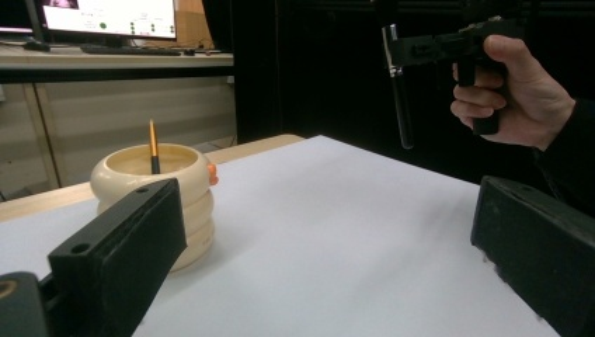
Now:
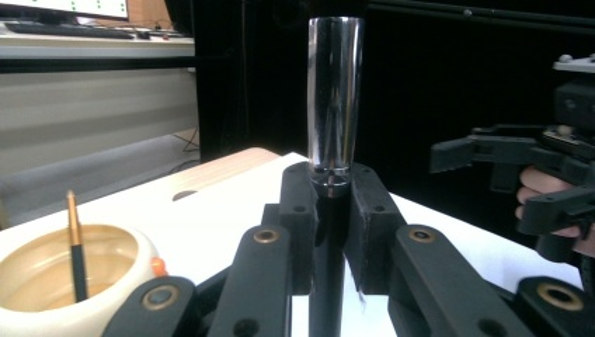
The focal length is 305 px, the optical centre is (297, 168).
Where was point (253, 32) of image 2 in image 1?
[285, 43]
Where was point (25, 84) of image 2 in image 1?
[94, 96]
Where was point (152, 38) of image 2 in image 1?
[196, 54]
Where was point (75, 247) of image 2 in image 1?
[153, 157]
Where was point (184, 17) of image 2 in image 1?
[224, 34]
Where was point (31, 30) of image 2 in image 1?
[100, 51]
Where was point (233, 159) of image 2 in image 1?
[267, 141]
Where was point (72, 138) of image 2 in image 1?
[128, 142]
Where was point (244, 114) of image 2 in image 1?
[278, 119]
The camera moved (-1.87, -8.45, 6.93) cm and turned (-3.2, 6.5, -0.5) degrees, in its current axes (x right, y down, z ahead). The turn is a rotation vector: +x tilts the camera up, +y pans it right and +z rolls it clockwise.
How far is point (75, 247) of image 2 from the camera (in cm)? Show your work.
Same point in image 1: (153, 157)
Lens distortion: small
Corrected for the turn = (153, 157) rotated by (3.2, -6.5, 0.5) degrees = (108, 137)
Disparity in y = 137 - 247 = -110 px
Pixels from centre = 137 - 168 = -31 px
Depth = (focal length * move down - pixels from centre * move ahead) / disparity = (305 * (-8.45) - (-31) * 6.93) / (-110) = (-2577.25 - (-214.83)) / (-110) = -2362.42 / (-110) = 21.5 cm
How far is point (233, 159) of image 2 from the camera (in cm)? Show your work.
Same point in image 1: (267, 141)
Lens distortion: small
Corrected for the turn = (267, 141) rotated by (3.2, -6.5, 0.5) degrees = (232, 123)
Disparity in y = 123 - 159 = -36 px
Pixels from centre = 123 - 168 = -45 px
Depth = (focal length * move down - pixels from centre * move ahead) / disparity = (305 * (-8.45) - (-45) * 6.93) / (-36) = (-2577.25 - (-311.85)) / (-36) = -2265.4 / (-36) = 62.9 cm
